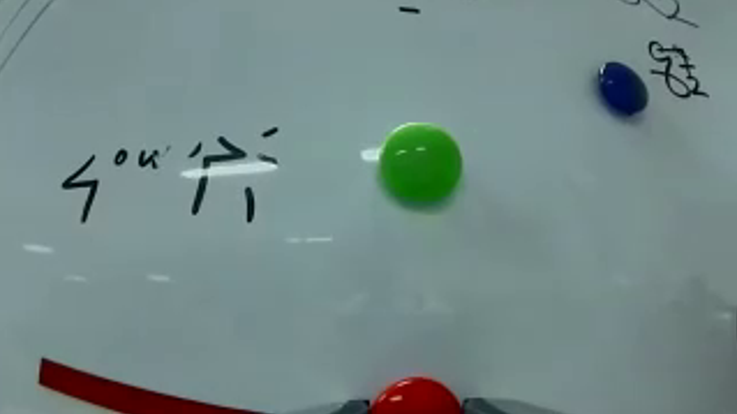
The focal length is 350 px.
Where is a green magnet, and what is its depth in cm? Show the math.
Pixel: (417, 158)
Edge pixels: (380, 163), (460, 163)
Apparent span = 460 − 380 = 80 px
Actual span ≈ 2.9 cm
Distance from the camera = focal length × actual span / apparent span = 350 × 2.9 / 80 = 12.7 cm
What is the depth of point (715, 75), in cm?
18.3
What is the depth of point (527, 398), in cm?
11.2
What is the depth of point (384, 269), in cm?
11.7
